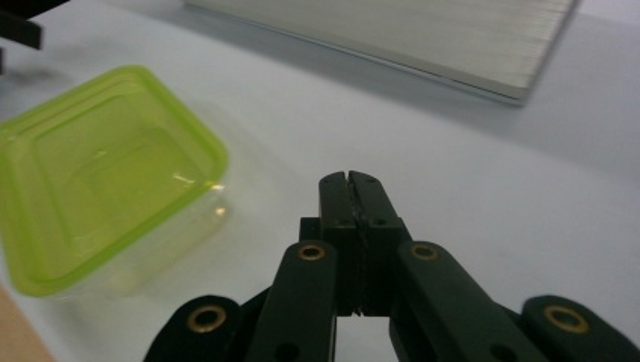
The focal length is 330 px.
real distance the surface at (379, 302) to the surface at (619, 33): 0.337 m
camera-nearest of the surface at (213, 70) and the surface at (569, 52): The surface at (569, 52)
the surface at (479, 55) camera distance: 0.264 m
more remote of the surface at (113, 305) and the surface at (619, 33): The surface at (619, 33)
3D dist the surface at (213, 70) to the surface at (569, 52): 0.310 m
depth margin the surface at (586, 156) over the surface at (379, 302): 0.132 m
